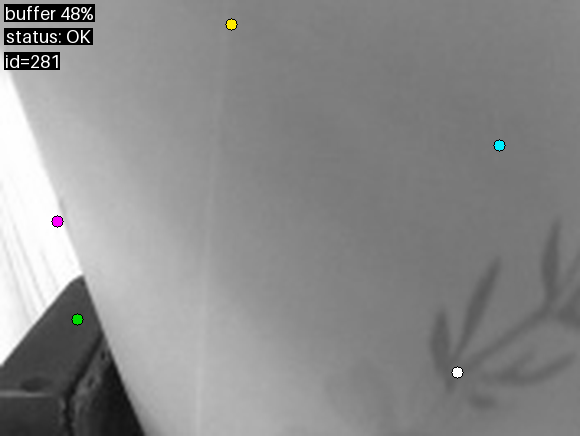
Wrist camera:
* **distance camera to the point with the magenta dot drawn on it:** 20.4 cm.
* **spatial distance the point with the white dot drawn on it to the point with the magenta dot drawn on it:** 16.9 cm.
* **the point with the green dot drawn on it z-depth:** 8.3 cm.
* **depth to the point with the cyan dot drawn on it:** 4.5 cm.
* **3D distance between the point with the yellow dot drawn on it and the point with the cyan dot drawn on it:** 1.8 cm.
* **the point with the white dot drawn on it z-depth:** 5.5 cm.
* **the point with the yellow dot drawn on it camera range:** 4.2 cm.
